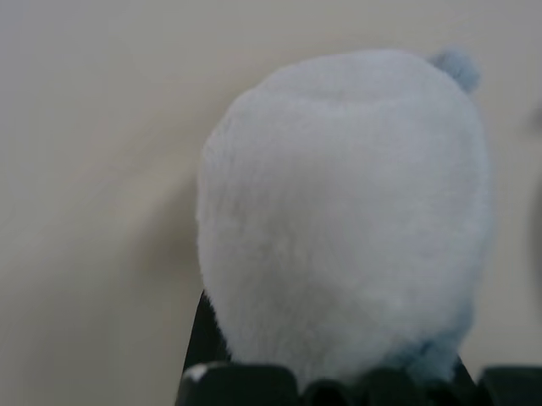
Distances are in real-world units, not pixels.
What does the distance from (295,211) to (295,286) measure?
2.5cm

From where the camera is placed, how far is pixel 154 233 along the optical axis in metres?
0.134

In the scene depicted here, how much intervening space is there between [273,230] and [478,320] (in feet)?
0.233

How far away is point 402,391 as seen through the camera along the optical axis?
2.65 inches

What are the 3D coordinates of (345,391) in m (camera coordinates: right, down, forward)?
(0.017, 0.043, 0.075)

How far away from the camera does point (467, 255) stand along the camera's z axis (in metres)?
0.116

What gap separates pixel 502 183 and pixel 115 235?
150 millimetres

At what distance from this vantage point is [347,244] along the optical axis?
4.28 inches

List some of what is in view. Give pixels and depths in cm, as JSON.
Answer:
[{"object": "grey plush toy", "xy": [343, 212], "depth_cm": 11.2}]

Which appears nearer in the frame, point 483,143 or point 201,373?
point 201,373

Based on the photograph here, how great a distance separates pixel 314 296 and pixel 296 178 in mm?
40

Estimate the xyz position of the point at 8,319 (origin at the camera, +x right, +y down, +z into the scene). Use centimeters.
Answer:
(-10.8, 4.8, 13.6)

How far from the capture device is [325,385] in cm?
7.6

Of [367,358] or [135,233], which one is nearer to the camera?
[367,358]

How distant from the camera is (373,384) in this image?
7.1 cm

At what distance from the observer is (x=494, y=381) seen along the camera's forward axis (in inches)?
2.53

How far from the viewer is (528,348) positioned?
0.098 m

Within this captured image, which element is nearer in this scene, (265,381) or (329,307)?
(265,381)
